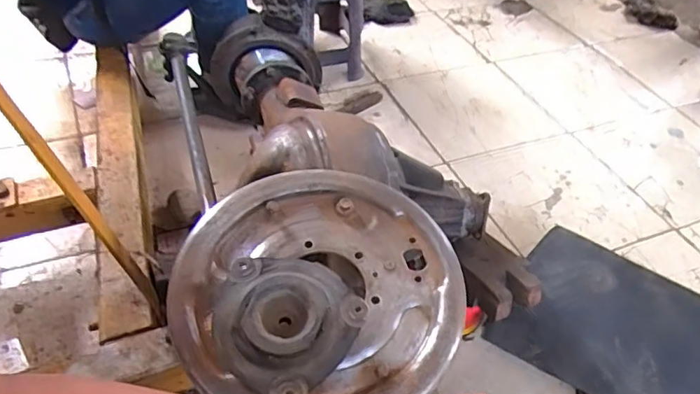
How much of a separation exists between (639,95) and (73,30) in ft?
4.77

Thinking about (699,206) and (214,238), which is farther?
(699,206)

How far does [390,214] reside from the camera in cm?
62.6

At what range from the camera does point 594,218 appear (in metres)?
1.18

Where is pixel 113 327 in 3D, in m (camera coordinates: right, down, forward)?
(-0.323, 0.183, 0.763)

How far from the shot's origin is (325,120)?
0.72 m

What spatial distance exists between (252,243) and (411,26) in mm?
1311

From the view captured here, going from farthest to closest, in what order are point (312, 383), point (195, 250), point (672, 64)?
point (672, 64) > point (195, 250) > point (312, 383)

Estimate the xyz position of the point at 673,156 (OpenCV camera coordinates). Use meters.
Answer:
(0.837, -0.105, 1.321)

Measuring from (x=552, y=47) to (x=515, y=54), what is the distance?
0.12 m

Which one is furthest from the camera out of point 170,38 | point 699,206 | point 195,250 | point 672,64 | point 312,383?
point 672,64

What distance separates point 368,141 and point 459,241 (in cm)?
27.5

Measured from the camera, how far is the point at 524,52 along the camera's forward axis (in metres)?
1.68

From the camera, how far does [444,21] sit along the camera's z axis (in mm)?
1780

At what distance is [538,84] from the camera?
5.097 feet

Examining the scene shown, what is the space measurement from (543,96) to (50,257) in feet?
4.17

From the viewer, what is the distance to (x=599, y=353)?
2.576ft

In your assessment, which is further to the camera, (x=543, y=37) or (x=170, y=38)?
(x=543, y=37)

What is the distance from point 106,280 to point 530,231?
32.78 inches

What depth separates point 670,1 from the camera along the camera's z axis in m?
1.85

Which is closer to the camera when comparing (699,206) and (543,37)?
(699,206)

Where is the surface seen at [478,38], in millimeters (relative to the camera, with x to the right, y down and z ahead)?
(413, -498, 1711)

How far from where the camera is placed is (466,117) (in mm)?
1424
